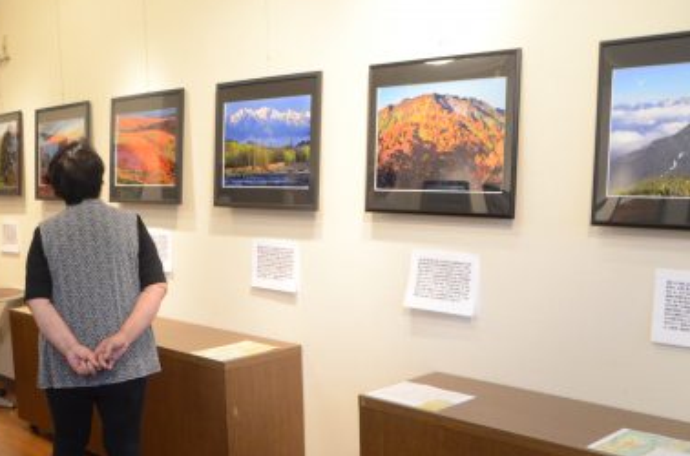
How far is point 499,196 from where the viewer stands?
8.78 feet

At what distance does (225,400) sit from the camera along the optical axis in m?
3.06

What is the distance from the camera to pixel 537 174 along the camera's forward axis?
8.60 feet

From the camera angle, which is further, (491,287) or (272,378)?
(272,378)

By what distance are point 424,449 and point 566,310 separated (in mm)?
651

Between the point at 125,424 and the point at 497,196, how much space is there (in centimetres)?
156

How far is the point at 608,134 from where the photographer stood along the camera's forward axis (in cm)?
241

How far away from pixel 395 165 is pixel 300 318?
88 cm

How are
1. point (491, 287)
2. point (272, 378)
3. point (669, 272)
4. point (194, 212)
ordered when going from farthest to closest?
point (194, 212), point (272, 378), point (491, 287), point (669, 272)

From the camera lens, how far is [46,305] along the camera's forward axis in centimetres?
266

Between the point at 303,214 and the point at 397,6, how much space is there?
950mm

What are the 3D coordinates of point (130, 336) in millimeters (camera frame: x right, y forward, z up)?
(-759, 2662, -384)

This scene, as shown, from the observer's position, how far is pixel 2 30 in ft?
17.3

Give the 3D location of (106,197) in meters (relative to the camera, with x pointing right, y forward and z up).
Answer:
(-1.41, 4.47, 0.18)

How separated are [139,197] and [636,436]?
2.87 metres

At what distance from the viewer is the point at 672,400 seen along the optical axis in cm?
234

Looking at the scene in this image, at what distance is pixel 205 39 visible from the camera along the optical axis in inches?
149

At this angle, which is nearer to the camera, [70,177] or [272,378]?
[70,177]

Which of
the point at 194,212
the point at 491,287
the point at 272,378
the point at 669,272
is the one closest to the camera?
the point at 669,272

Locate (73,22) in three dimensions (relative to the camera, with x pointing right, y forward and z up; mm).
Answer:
(-1654, 4649, 1252)

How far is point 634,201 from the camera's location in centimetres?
236

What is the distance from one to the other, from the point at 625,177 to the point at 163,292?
160 cm

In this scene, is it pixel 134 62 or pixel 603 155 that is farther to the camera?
pixel 134 62
